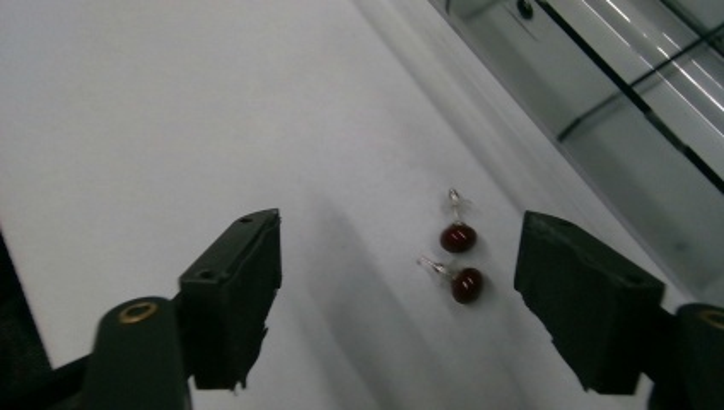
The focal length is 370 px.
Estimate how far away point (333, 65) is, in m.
0.14
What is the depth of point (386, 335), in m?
0.12
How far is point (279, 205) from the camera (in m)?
0.13
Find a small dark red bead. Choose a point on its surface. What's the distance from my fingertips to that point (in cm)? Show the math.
Where the fingertips would meet: at (390, 233), depth ≈ 11.2 cm
Small dark red bead: at (458, 236), depth ≈ 11.5 cm
Ahead = object depth - fingertip depth = 11.5 - 11.2 = 0.3 cm
Right of the fingertips ≈ 2.1 cm
Down from the fingertips ≈ 0.1 cm
Straight-line distance = sqrt(ahead^2 + right^2 + down^2) = sqrt(0.3^2 + 2.1^2 + 0.1^2) = 2.1 cm
